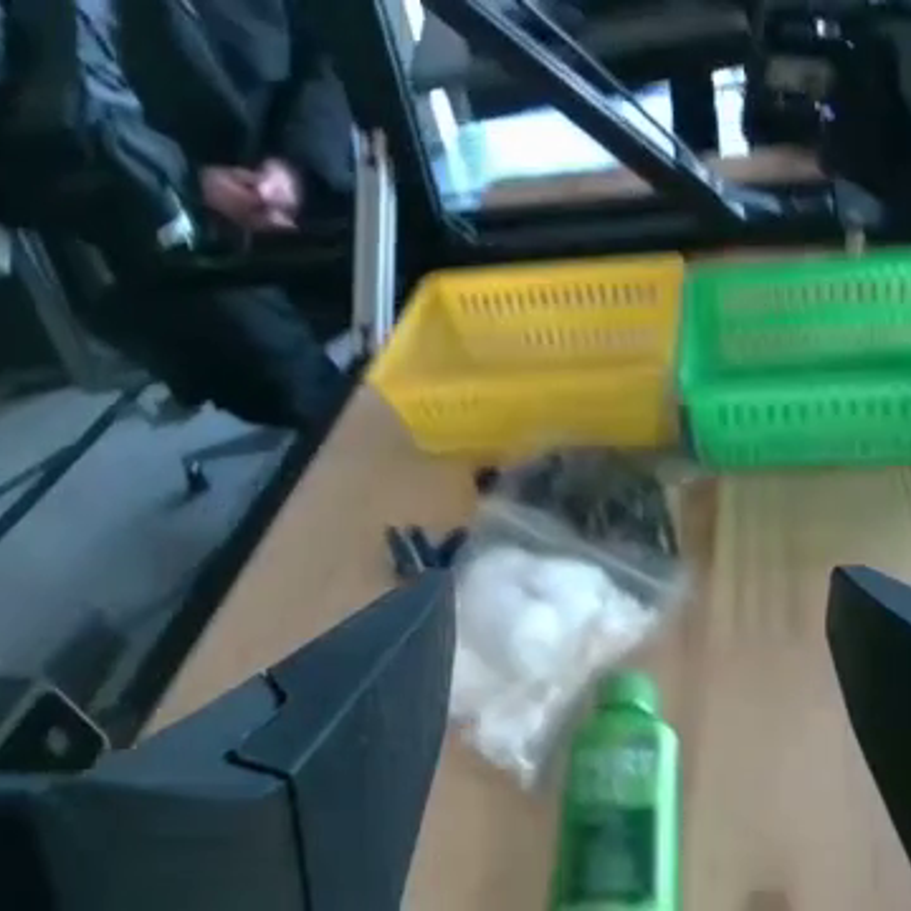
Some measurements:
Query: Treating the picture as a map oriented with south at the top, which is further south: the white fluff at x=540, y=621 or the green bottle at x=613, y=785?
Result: the white fluff
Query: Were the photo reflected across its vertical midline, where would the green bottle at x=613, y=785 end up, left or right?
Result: left
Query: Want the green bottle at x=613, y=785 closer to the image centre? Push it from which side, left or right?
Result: right
